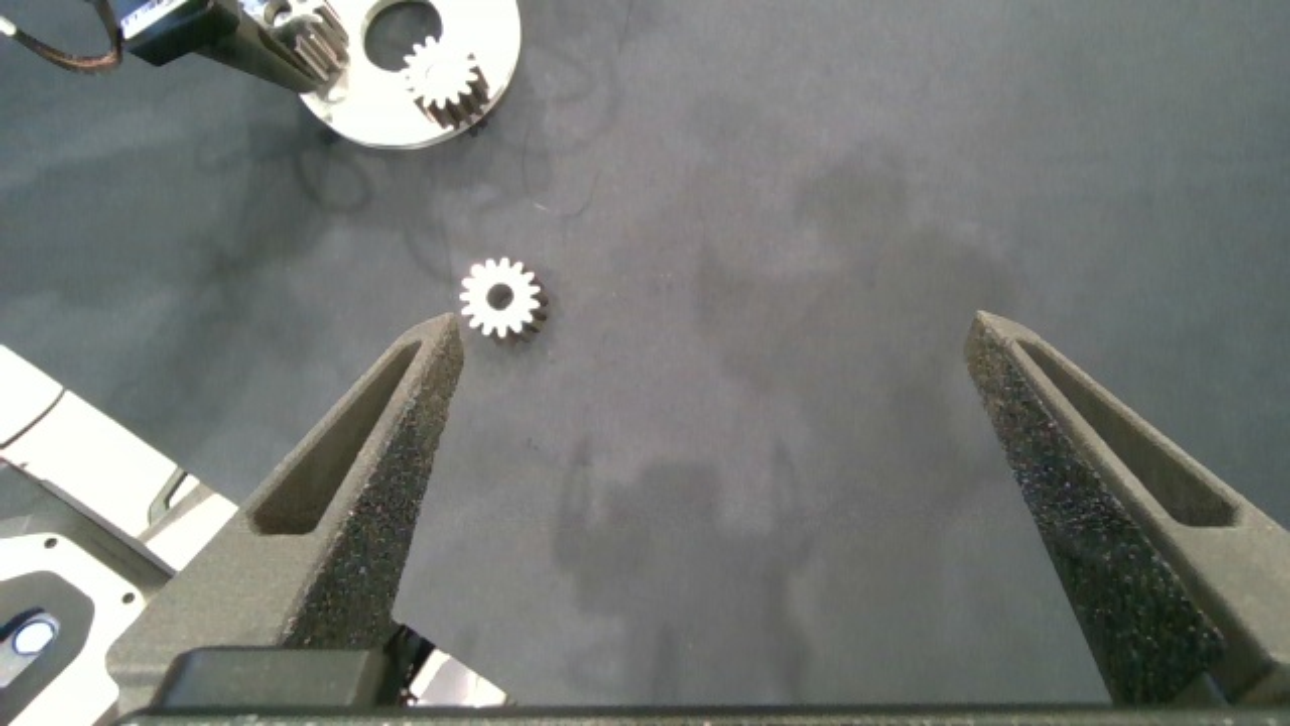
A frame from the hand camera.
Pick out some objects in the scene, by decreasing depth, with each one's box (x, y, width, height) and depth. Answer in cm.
- round silver metal plate: [302, 0, 220, 149], 37.5 cm
- white gear: [460, 258, 88, 83], 35.6 cm
- white gear: [403, 38, 87, 91], 35.5 cm

